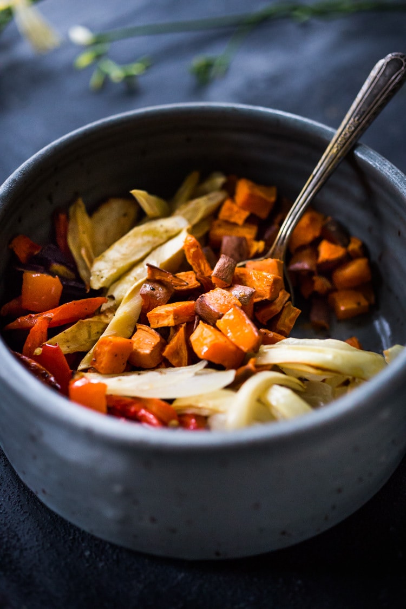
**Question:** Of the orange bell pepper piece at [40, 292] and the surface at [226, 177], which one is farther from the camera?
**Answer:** surface at [226, 177]

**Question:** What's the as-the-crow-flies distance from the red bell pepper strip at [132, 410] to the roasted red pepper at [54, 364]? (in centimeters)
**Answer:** 4.8

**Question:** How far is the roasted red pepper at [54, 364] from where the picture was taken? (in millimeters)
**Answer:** 391

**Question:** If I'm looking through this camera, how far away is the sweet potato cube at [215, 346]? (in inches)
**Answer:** 14.9

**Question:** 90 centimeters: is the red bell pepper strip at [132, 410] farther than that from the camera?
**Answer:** No

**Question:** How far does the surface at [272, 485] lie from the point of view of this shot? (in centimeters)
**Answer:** 32.8

